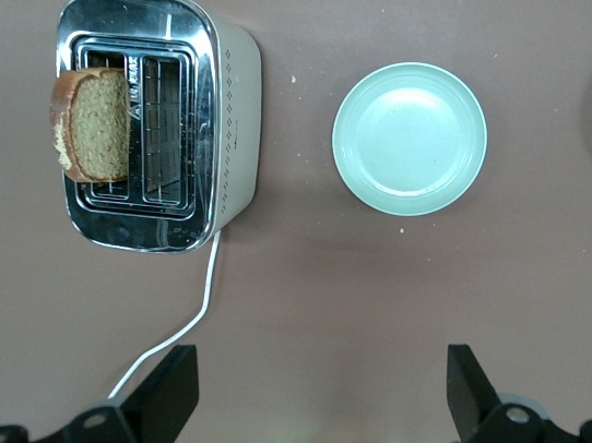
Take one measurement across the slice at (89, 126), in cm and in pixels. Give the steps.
Real size ≈ 10.0 cm
Opposite edges: (89, 69), (89, 181)
Size in the image = 181 - 69 = 112 px
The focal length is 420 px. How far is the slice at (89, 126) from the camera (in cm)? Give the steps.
Distance = focal length · real size / size in the image = 420 · 10.0 / 112 = 37.5 cm
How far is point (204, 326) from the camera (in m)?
0.642
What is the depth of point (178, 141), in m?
0.443
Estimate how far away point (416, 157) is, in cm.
56.8
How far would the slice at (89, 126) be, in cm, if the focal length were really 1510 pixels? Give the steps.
Distance = focal length · real size / size in the image = 1510 · 10.0 / 112 = 134.8 cm
